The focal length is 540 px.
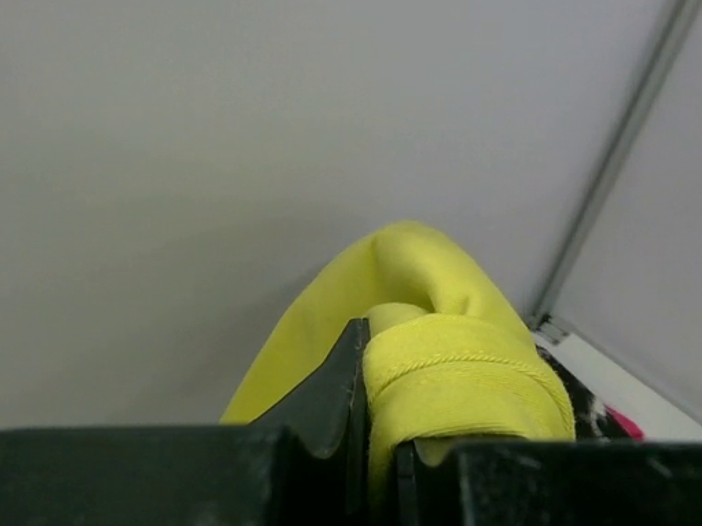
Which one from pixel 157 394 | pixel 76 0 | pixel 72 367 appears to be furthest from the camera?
pixel 157 394

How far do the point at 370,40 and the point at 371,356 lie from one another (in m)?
0.280

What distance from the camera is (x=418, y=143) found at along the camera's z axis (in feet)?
1.428

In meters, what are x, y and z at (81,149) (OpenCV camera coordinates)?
(-0.132, -0.056, 0.268)

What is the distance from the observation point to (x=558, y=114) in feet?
1.853

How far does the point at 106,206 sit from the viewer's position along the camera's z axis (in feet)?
0.966

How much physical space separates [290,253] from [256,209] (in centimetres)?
5.8

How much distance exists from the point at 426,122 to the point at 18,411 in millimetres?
345

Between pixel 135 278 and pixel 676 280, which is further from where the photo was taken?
pixel 676 280

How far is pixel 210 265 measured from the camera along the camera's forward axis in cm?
36.7

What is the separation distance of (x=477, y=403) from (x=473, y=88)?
0.402m

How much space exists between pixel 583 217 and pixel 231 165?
23.83 inches

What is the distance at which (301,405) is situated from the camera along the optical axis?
0.086m

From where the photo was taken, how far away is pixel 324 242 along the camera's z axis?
43.2cm

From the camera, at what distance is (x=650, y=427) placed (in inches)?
28.67

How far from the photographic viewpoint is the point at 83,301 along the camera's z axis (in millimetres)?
320

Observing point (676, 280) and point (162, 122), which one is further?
point (676, 280)

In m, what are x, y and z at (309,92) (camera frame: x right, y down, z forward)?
(-0.025, -0.105, 0.332)

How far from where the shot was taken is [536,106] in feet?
1.720

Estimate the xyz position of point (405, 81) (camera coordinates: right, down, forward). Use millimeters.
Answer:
(40, -130, 382)

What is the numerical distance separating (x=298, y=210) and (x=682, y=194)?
54.7 centimetres

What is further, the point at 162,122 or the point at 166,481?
the point at 162,122

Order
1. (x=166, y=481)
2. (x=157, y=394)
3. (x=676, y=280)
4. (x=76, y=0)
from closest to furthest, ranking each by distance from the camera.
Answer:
(x=166, y=481), (x=76, y=0), (x=157, y=394), (x=676, y=280)
